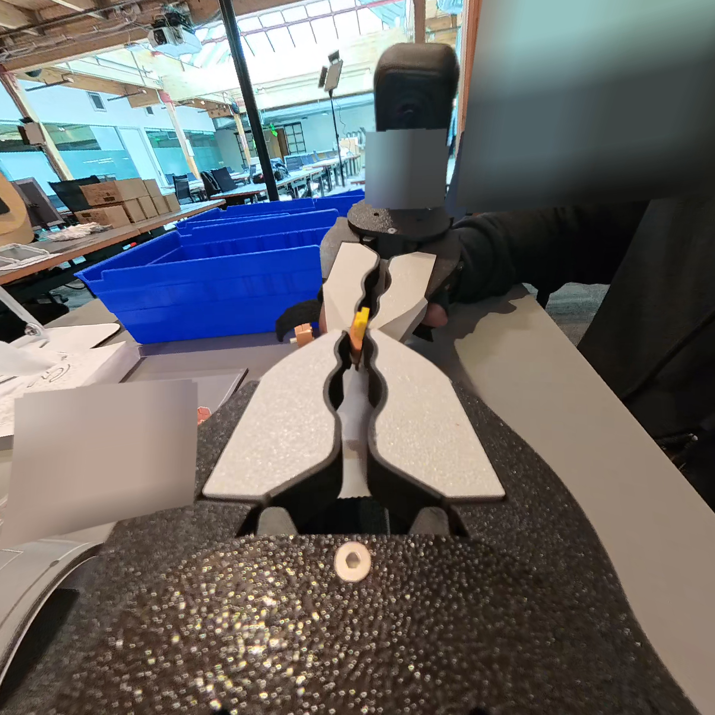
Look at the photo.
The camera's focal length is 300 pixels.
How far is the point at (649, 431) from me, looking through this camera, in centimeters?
22.6
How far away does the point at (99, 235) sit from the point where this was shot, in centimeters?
189.7
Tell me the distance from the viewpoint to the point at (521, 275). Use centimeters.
36.5
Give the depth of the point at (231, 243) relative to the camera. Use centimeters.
50.5
